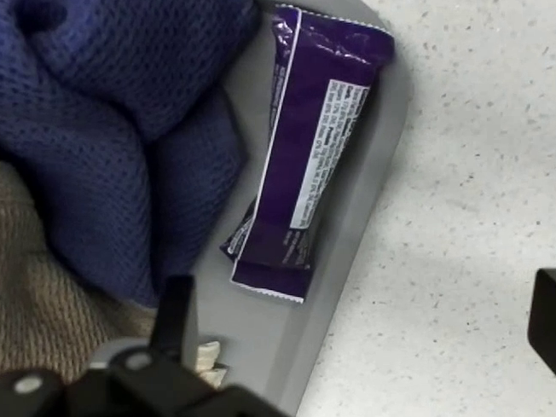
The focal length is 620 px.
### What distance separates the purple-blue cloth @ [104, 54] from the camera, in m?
I'd estimate 0.211 metres.

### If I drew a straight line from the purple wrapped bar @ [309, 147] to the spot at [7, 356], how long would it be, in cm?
About 15.6 centimetres, straight-line.

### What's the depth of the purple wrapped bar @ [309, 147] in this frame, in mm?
Looks like 267 millimetres.

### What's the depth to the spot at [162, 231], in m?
I'd estimate 0.301 metres.

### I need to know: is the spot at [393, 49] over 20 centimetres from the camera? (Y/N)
Y

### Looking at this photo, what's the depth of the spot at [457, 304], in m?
Estimated at 0.349 metres.

